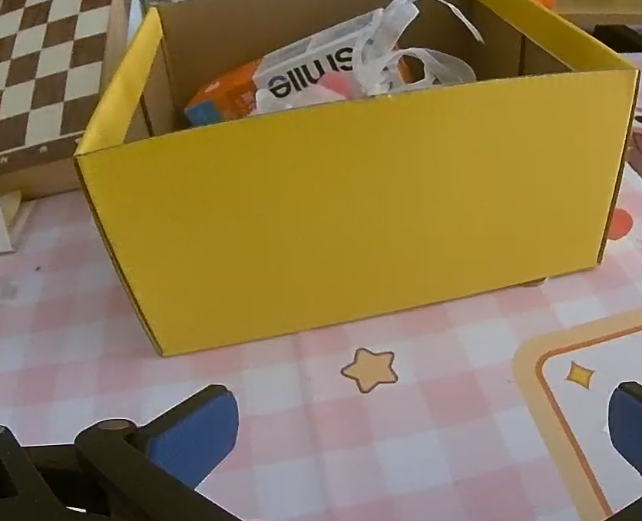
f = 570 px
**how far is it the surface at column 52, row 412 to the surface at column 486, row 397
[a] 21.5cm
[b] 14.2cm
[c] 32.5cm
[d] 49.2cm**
[a]

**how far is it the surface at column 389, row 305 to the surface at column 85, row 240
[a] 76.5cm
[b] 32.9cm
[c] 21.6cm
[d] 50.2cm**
[c]

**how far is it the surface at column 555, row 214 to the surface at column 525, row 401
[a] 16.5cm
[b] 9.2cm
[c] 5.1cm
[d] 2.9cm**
[b]

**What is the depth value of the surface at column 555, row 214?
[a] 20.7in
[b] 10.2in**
[b]

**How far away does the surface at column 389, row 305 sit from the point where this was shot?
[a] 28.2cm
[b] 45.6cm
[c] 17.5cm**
[a]

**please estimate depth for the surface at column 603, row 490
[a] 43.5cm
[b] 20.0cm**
[b]

